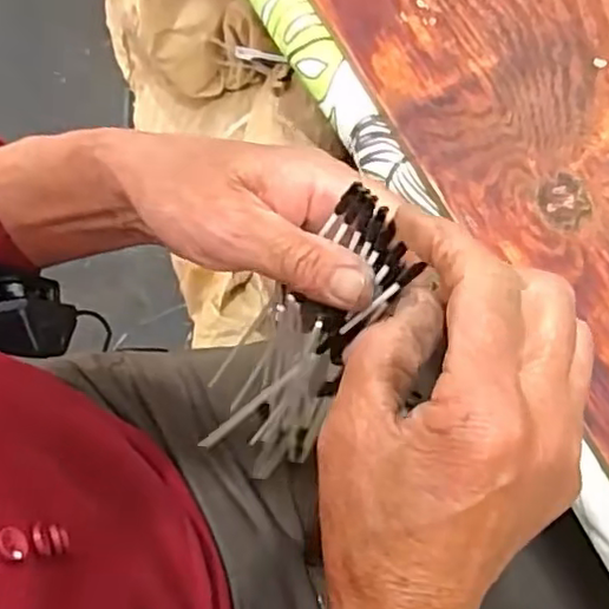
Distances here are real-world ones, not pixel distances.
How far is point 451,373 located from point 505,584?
0.369 m

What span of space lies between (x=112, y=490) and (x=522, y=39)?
33.8 centimetres

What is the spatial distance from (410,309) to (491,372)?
0.048 meters

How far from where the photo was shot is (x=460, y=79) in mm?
413

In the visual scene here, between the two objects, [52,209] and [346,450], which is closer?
[346,450]

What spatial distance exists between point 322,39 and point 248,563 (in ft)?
1.142

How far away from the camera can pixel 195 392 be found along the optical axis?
557 millimetres

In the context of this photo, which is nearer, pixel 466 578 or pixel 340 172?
pixel 466 578

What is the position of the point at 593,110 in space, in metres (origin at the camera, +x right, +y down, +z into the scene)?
(0.165, -0.109, 0.394)

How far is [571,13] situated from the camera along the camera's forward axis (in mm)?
419

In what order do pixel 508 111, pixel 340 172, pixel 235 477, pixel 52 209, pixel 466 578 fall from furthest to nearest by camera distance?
pixel 235 477, pixel 508 111, pixel 52 209, pixel 340 172, pixel 466 578

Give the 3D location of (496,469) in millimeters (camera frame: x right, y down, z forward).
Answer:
(55, 47, 194)

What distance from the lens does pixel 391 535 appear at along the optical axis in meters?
0.203

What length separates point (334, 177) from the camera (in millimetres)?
279

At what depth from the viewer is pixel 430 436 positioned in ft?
0.657

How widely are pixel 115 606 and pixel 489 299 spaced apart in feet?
0.732

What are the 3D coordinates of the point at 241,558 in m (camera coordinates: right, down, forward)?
(-0.043, 0.178, 0.484)

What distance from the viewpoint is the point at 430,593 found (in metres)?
0.203

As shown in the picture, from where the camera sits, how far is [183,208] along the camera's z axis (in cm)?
28.5

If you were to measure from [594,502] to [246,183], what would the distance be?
23.4cm

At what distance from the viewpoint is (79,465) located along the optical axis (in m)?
0.328

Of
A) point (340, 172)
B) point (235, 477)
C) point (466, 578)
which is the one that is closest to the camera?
point (466, 578)
